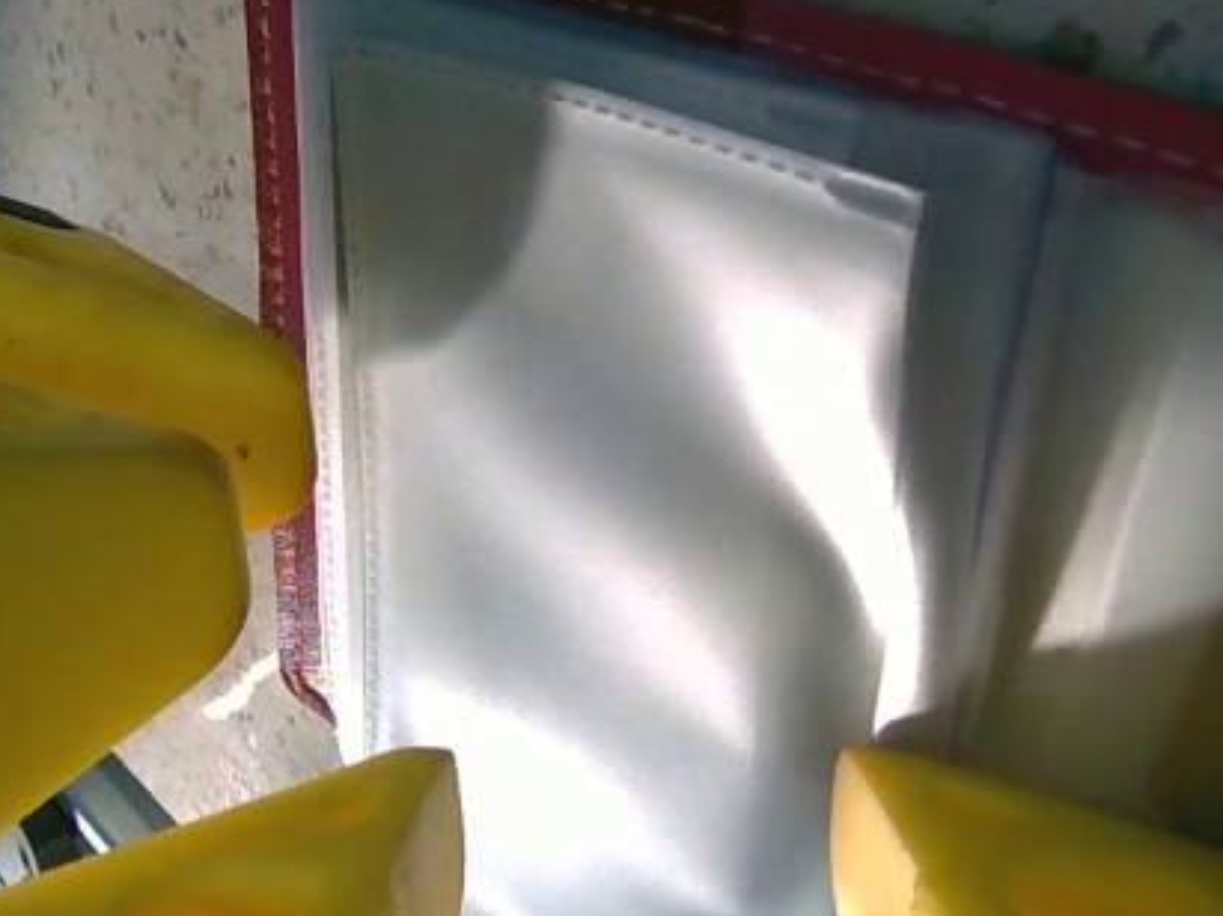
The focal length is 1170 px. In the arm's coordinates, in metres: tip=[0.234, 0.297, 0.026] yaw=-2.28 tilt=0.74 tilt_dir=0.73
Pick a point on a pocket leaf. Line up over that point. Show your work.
Pocket leaf: pixel (629, 456)
Spot straight below the gripper: (724, 747)
Gap right in the image ≈ -0.011 m
Gap up in the image ≈ 0.025 m
Image right, in the arm's axes = (cos(yaw), sin(yaw)) = (cos(-2.28), sin(-2.28)) = (-0.651, -0.759)
Image up, in the arm's axes = (-sin(yaw), cos(yaw)) = (0.759, -0.651)
Move = gap right × image right + gap up × image up = -0.011 × (-0.651, -0.759) + 0.025 × (0.759, -0.651) = (0.026, -0.008) m
Target = tip + move = (0.234, 0.297) + (0.026, -0.008) = (0.260, 0.289) m
Distance to move = √(0.026² + (-0.008)²) = 0.027 m
Lined up already (within 0.02 m)? 0.027 ≥ 0.02, so no
